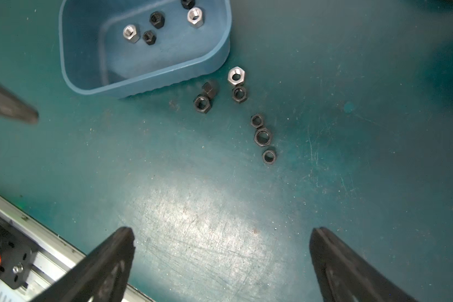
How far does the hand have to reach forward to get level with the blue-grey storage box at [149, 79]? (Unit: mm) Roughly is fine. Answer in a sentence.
Only counting the approach direction, the blue-grey storage box is forward of the fingertip plane by 189mm.

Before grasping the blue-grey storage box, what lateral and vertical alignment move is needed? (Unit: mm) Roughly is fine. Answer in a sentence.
For the TCP to aim directly at the blue-grey storage box, the required in-plane correction is 94mm left and 39mm up.

